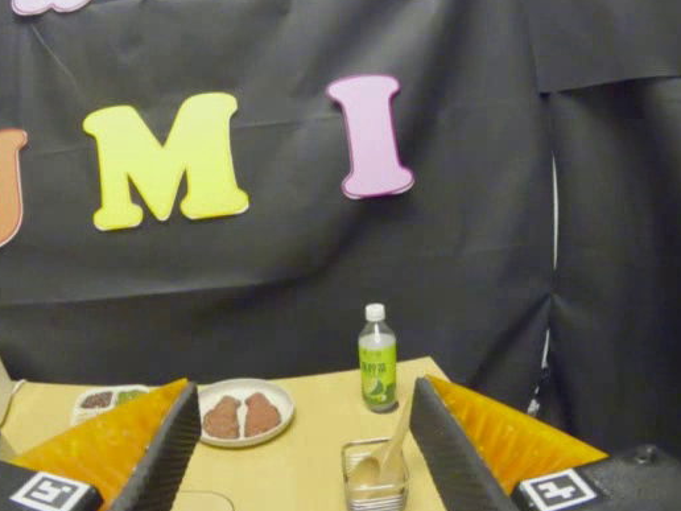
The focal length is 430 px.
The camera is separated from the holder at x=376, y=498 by 43.7cm.
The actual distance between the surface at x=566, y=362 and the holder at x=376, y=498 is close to 78.4cm.
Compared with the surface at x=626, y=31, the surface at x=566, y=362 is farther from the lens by 36.4cm.
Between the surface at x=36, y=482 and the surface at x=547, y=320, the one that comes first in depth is the surface at x=36, y=482.
